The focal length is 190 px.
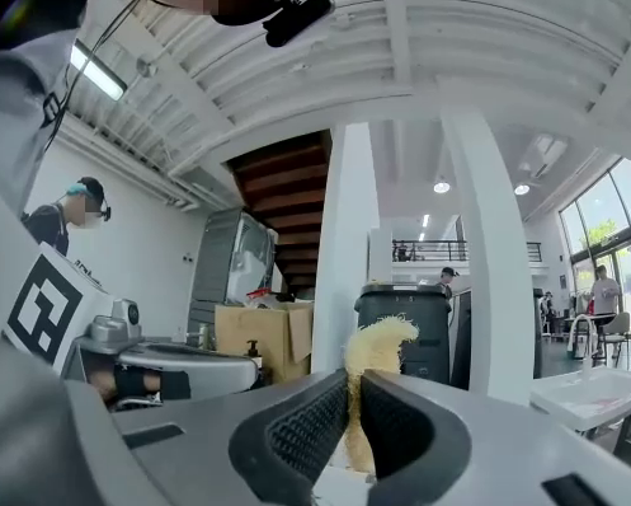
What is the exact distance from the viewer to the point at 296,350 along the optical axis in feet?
3.020

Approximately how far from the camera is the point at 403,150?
2.647 meters

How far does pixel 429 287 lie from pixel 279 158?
7.083ft

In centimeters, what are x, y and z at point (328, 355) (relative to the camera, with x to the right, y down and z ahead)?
(5.7, 58.2, 99.7)

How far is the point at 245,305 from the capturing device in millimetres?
1368

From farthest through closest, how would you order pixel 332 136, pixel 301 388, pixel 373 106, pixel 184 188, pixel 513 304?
pixel 184 188 > pixel 332 136 > pixel 373 106 > pixel 513 304 > pixel 301 388

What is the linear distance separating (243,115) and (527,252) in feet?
8.996

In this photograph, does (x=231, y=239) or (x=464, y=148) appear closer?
(x=464, y=148)

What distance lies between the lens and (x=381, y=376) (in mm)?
80

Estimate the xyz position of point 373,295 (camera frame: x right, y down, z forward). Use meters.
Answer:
(0.349, 0.256, 1.089)

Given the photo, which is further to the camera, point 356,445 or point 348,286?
point 348,286

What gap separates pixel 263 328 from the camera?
38.45 inches

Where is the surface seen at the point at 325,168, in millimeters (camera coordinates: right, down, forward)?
(98, -1020, 2248)

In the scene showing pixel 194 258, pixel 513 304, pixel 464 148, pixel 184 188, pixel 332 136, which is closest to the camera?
pixel 513 304

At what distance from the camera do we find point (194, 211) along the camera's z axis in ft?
11.684

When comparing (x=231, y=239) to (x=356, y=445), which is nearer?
(x=356, y=445)

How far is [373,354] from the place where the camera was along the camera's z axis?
0.099m

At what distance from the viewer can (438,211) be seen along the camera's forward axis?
358.2cm

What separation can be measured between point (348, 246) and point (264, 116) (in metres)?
1.559

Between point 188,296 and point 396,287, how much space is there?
364.1 cm

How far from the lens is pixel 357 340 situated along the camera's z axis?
10.5cm

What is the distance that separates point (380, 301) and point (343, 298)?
33.0 centimetres

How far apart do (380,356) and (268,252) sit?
83.82 inches
